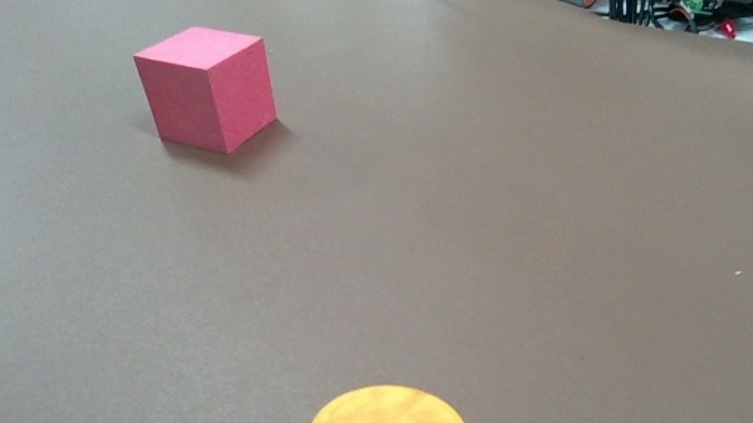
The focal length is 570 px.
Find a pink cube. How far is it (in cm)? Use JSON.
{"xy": [207, 77], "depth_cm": 34.5}
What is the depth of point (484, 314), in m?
0.27
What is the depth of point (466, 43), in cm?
53.0
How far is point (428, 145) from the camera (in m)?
0.39
